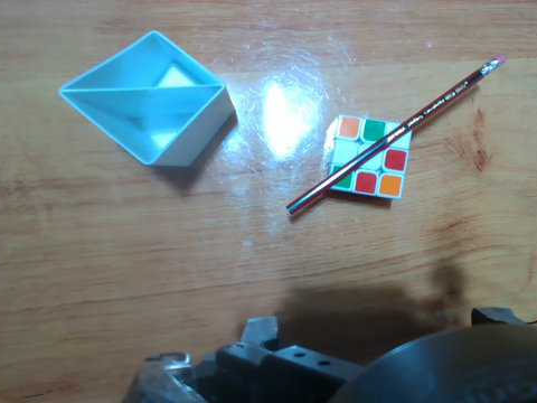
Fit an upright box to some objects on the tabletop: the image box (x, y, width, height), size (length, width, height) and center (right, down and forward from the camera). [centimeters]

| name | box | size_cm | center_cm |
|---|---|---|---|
| light blue container | [59, 31, 176, 136] | [7.9, 7.8, 11.5] | [-7.5, -7.1, 36.9] |

